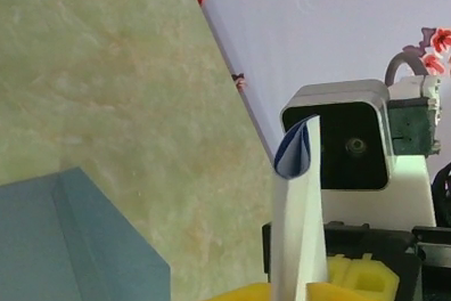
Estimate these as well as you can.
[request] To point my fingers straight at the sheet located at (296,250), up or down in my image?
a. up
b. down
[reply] a
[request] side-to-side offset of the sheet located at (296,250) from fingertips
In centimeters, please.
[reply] right: 0.1 centimetres
